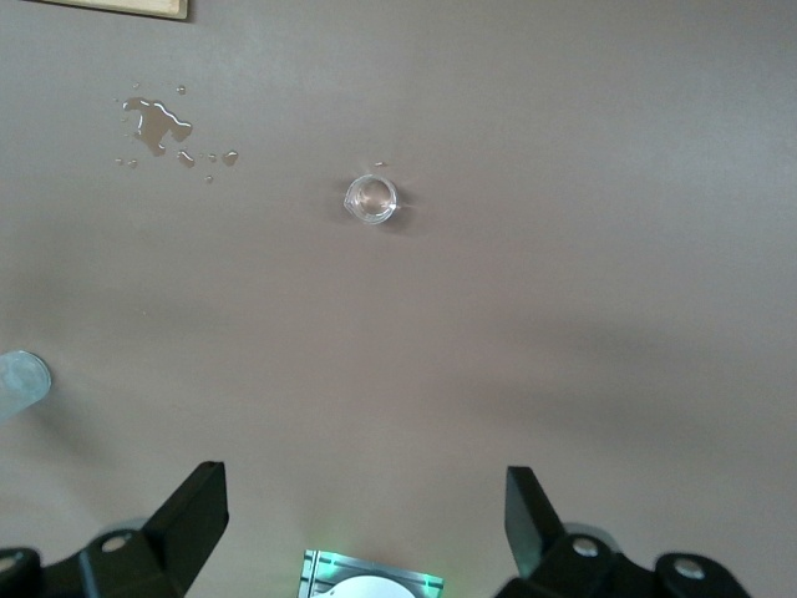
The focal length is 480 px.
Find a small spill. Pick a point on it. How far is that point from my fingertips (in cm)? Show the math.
Where the fingertips would meet: at (369, 476), depth ~ 16.4 cm
Small spill: at (156, 121), depth ~ 52.9 cm
Forward = object depth - fingertip depth = 52.9 - 16.4 = 36.5 cm
Right of the fingertips ~ -26.1 cm
Down from the fingertips ~ -25.9 cm
Total distance = sqrt(forward**2 + right**2 + down**2) = sqrt(36.5**2 + (-26.1)**2 + (-25.9)**2) = 51.8 cm
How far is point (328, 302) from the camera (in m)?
0.57
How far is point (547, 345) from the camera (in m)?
0.56
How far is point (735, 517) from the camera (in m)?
0.60
